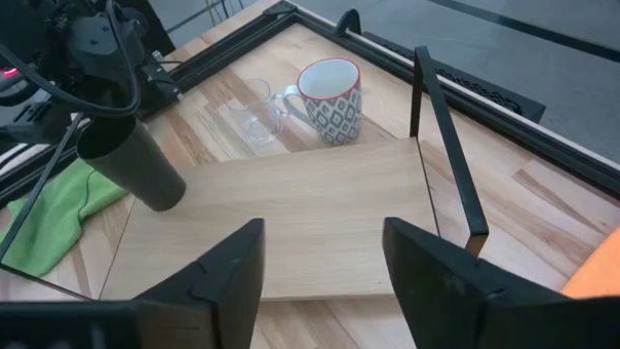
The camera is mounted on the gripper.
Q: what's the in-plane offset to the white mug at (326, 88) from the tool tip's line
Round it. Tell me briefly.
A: Go 4 centimeters to the right and 0 centimeters up.
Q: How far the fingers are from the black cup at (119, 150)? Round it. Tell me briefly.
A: Roughly 32 centimeters.
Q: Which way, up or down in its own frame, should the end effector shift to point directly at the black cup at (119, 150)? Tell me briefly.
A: Shift down.
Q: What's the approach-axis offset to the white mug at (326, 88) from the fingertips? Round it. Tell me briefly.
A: About 37 centimeters, forward only.
